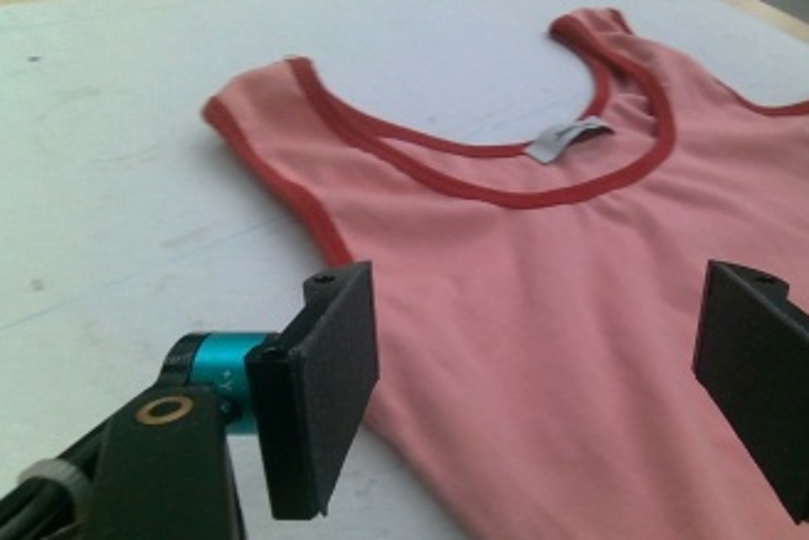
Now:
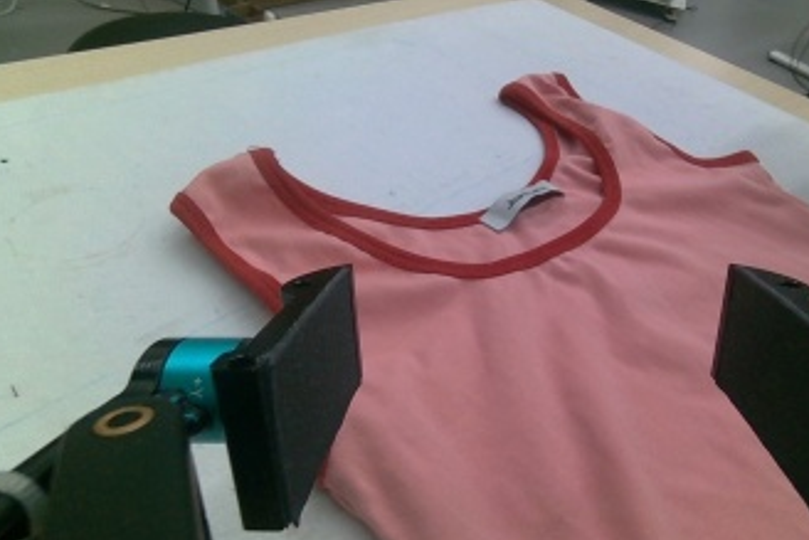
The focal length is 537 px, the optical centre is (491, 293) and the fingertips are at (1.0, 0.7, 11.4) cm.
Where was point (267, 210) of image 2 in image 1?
[303, 123]
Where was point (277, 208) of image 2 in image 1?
[313, 121]
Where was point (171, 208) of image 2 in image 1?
[203, 114]
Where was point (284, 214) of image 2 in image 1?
[320, 128]
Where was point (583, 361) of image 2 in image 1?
[630, 300]
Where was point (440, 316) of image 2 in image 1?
[480, 244]
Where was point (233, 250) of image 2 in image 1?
[266, 161]
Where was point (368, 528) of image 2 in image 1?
[397, 450]
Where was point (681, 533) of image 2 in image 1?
[730, 483]
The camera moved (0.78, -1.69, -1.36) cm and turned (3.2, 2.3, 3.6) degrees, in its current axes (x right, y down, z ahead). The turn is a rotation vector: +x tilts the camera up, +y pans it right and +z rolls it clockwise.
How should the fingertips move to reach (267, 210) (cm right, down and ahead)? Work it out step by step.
Match in image 1: (303, 123)
Lens distortion: small
Without the rotation = (303, 123) rotated by (-3.2, -2.3, -3.6) degrees = (272, 166)
Disparity in y = 166 - 210 = -44 px
Pixels from centre = 166 - 293 = -127 px
Depth = (focal length × move down - pixels from centre × move ahead) / disparity = (537 × (-1.69) - (-127) × (-1.36)) / (-44) = (-907.53 - 172.72) / (-44) = -1080.25 / (-44) = 24.6 cm
Right of the camera = (x - centre x) × depth / focal length = (267 - 491) × 24.6 / 537 = -10.3 cm
Down from the camera = (y - centre y) × depth / focal length = (210 - 293) × 24.6 / 537 = -3.8 cm
Offset = (right, down, depth) - fingertips = (-10.3, -3.8, 24.6) - (1.0, 0.7, 11.4) = (-11.3, -4.5, 13.2) cm
Would closing now pinch that exact spot? no
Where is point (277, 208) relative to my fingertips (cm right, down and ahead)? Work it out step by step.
Match in image 1: (313, 121)
Lens distortion: small
Without the rotation = (313, 121) rotated by (-3.2, -2.3, -3.6) degrees = (282, 163)
Disparity in y = 163 - 208 = -45 px
Pixels from centre = 163 - 293 = -130 px
Depth = (focal length × move down - pixels from centre × move ahead) / disparity = (537 × (-1.69) - (-130) × (-1.36)) / (-45) = (-907.53 - 176.8) / (-45) = -1084.33 / (-45) = 24.1 cm
Right of the camera = (x - centre x) × depth / focal length = (277 - 491) × 24.1 / 537 = -9.6 cm
Down from the camera = (y - centre y) × depth / focal length = (208 - 293) × 24.1 / 537 = -3.8 cm
Offset = (right, down, depth) - fingertips = (-9.6, -3.8, 24.1) - (1.0, 0.7, 11.4) = (-10.6, -4.5, 12.7) cm
Would closing now pinch that exact spot? no
